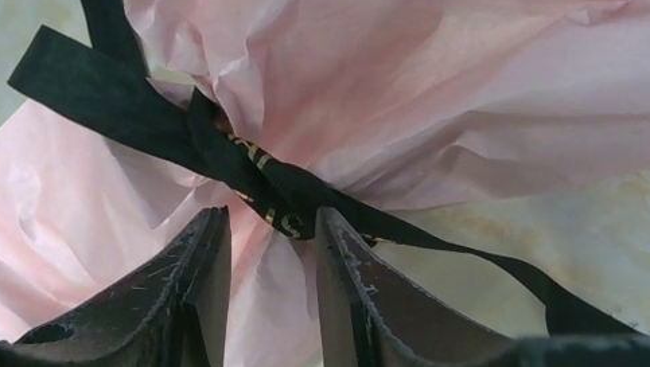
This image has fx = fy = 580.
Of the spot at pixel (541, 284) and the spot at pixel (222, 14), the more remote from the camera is the spot at pixel (541, 284).
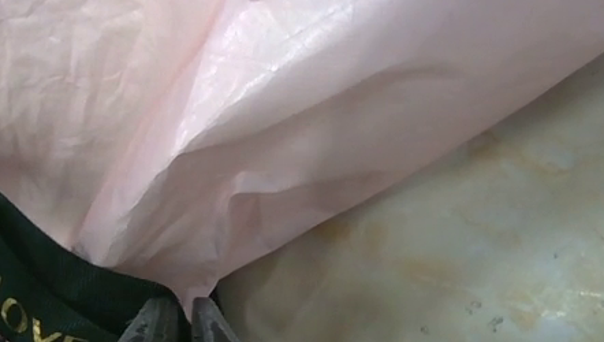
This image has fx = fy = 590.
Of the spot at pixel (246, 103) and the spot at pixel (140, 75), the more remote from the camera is the spot at pixel (140, 75).
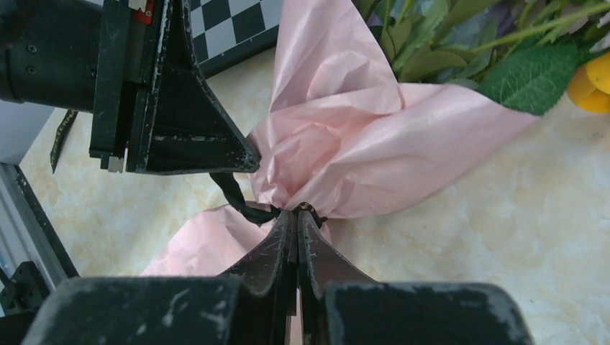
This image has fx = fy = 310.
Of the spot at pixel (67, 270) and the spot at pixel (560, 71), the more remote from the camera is the spot at pixel (67, 270).
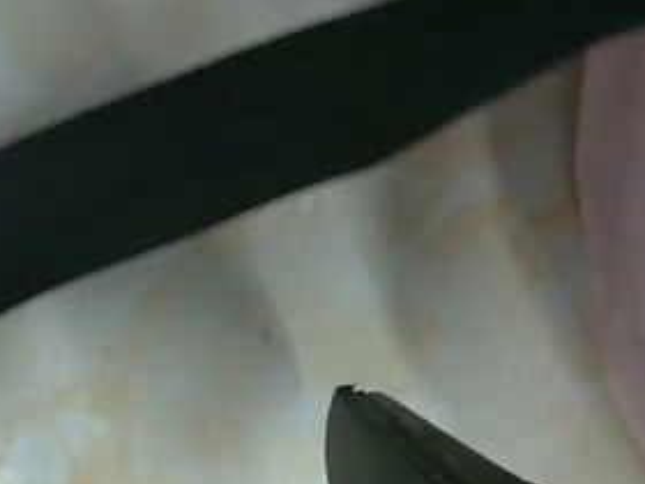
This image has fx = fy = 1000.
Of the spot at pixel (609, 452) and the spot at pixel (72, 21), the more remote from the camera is the spot at pixel (609, 452).
